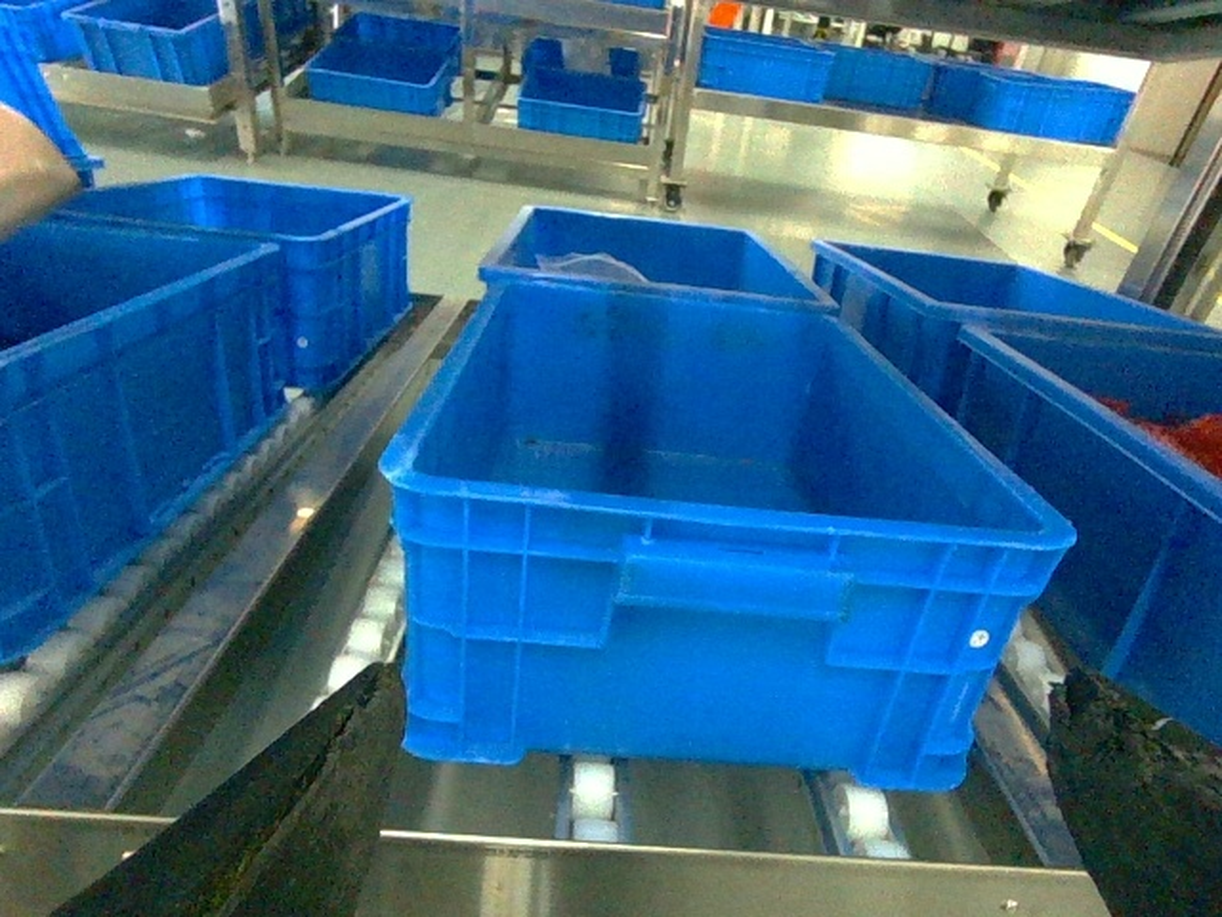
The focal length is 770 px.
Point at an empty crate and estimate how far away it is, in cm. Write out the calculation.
Pixel: (705, 533)
Endpoints: (394, 514), (1059, 554)
Span in pixels = sqrt((1059 - 394)^2 + (554 - 514)^2) = 666 px
Physical span: about 29.8 cm
Distance = focal length * physical span / span in pixels = 770 * 29.8 / 666 = 34.5 cm
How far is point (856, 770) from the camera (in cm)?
40.4
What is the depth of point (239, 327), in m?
0.662
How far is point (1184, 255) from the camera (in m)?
0.978
